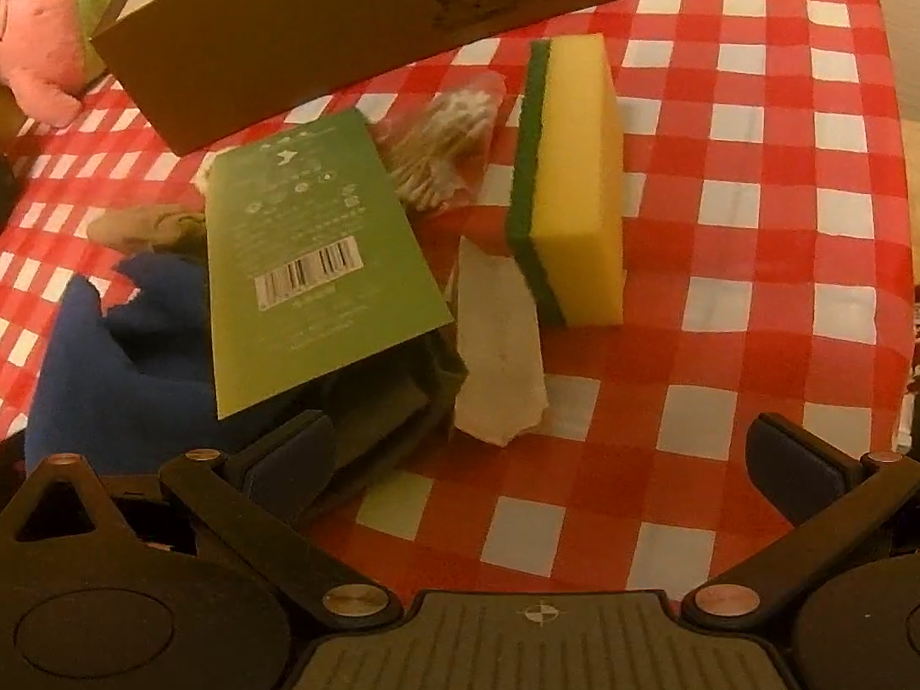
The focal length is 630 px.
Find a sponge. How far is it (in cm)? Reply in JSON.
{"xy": [563, 225], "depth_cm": 21.2}
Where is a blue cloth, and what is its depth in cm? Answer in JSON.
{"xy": [125, 392], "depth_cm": 21.0}
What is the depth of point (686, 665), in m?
0.048
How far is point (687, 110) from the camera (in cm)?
32.5
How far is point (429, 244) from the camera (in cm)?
30.9
